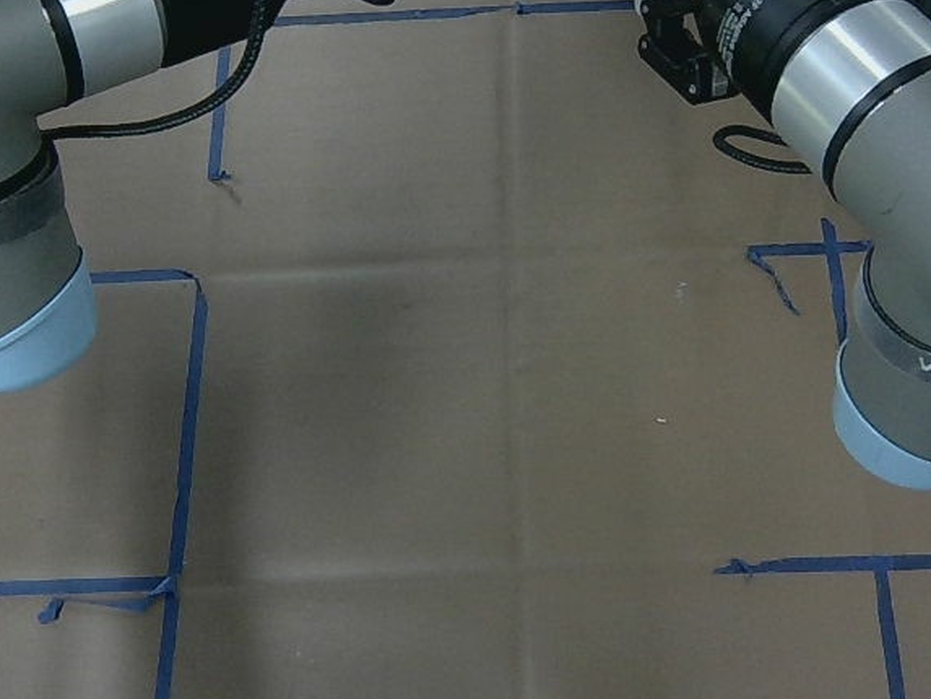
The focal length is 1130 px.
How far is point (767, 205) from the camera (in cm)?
89.4
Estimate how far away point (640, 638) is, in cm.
76.6
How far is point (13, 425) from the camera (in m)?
0.856
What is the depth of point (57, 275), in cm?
51.4
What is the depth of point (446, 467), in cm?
82.1
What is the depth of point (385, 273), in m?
0.887
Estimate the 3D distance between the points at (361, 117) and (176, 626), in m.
0.423
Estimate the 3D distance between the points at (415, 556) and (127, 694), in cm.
21.4
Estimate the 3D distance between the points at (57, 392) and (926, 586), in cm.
64.2
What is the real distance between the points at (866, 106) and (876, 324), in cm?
9.1
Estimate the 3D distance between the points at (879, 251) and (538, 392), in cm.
42.2
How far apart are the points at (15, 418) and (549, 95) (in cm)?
49.3
